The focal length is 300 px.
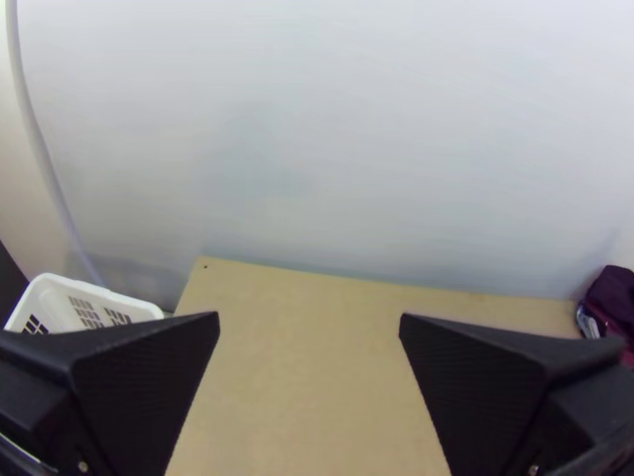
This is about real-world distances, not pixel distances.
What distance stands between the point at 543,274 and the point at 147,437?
86.6cm

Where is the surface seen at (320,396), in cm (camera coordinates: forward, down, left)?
(42.2, 24.2, -0.7)

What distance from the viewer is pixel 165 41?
0.348m

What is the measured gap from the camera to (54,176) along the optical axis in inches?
20.39

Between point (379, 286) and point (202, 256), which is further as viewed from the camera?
point (202, 256)

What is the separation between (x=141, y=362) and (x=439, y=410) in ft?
0.272

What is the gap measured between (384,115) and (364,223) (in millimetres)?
215

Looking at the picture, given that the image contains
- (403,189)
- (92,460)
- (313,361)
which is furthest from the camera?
(403,189)

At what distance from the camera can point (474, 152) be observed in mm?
451

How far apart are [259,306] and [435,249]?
0.372 meters

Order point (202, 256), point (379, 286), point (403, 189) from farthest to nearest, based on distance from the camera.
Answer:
1. point (202, 256)
2. point (379, 286)
3. point (403, 189)

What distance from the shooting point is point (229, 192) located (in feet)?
1.788

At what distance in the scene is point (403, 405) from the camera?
1.365 feet

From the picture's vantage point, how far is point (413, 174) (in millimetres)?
496

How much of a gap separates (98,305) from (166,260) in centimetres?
21.6

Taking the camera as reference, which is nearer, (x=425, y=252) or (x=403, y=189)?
(x=403, y=189)

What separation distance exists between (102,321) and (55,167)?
1.269 ft

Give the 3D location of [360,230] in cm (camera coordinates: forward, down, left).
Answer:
(58.6, -1.5, -8.4)

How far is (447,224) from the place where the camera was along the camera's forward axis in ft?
1.832

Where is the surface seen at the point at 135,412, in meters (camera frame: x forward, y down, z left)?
(0.052, 0.040, 0.042)

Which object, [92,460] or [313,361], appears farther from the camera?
[313,361]

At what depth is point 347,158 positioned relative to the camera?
0.485m

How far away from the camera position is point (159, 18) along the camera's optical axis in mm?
319
